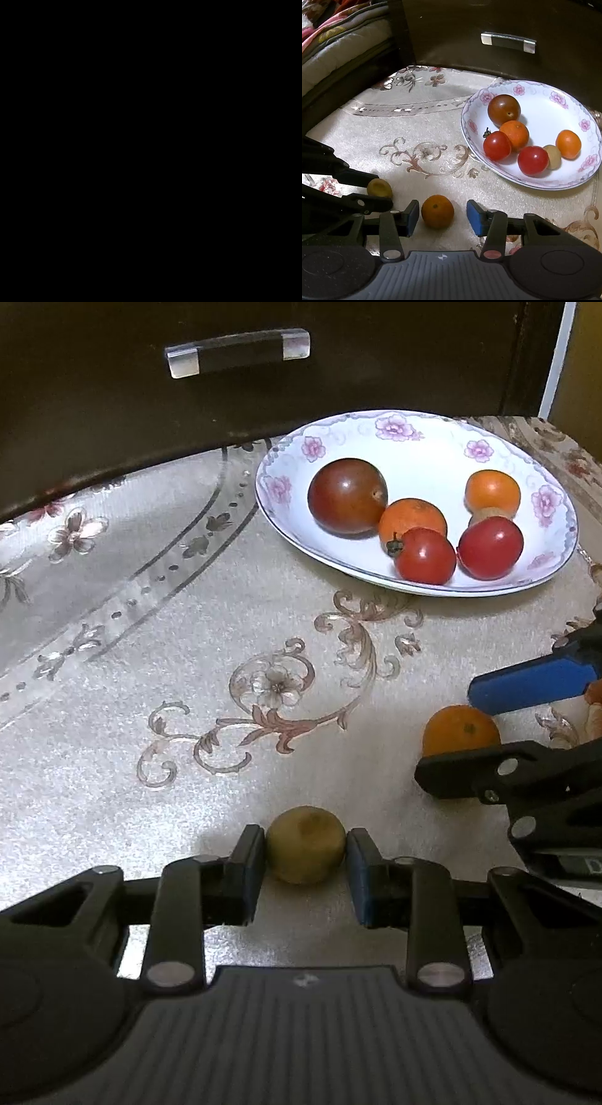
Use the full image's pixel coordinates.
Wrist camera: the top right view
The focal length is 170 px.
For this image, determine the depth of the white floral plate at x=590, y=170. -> Approximately 12.6 cm.
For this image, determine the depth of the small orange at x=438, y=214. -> Approximately 13.9 cm.
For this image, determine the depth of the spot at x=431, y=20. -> Approximately 26.3 cm.
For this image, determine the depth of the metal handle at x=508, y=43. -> Approximately 21.7 cm.
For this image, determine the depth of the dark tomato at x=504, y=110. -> Approximately 18.8 cm.
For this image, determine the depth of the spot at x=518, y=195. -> Approximately 16.0 cm.
